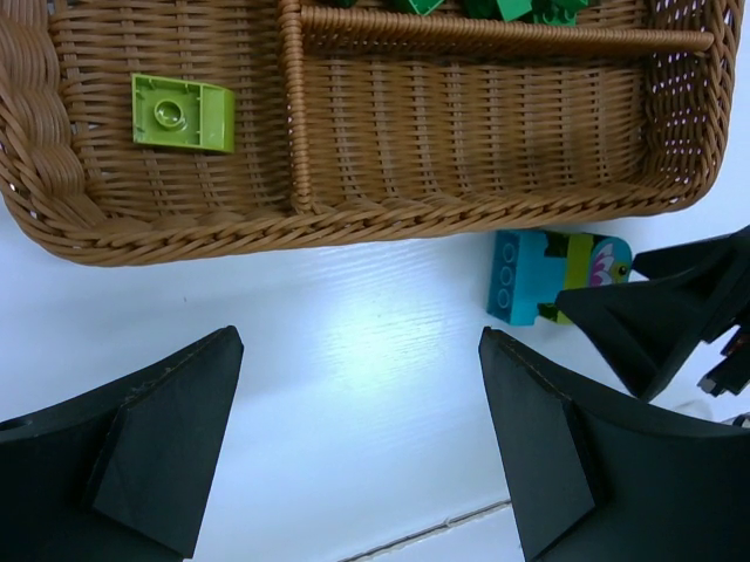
Which way should the gripper drift, left or right, to bump into the small green plastic brick @ 181,114?
left
To drag the small green plastic brick @ 181,114 away from the centre of the photo, which way should it be pulled, left or right?
left
